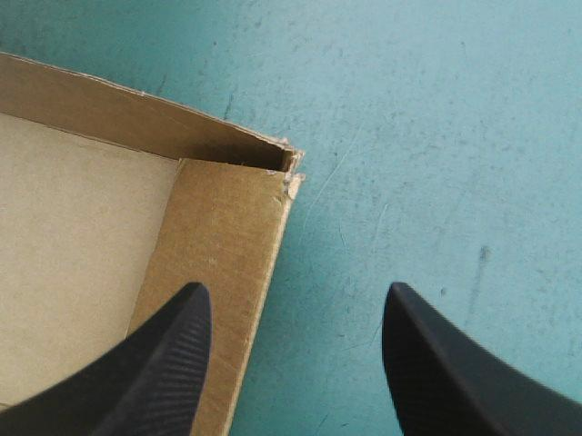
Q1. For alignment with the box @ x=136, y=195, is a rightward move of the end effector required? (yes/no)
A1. No.

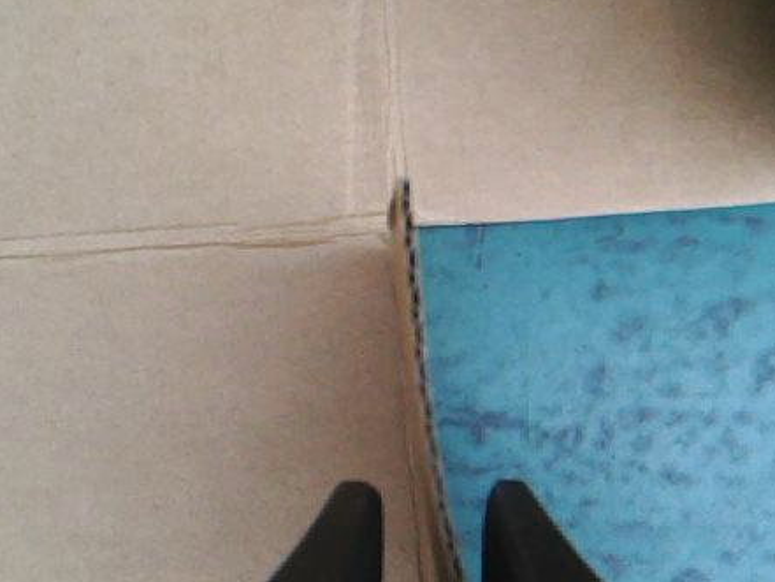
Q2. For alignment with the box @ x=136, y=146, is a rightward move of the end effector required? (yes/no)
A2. No.

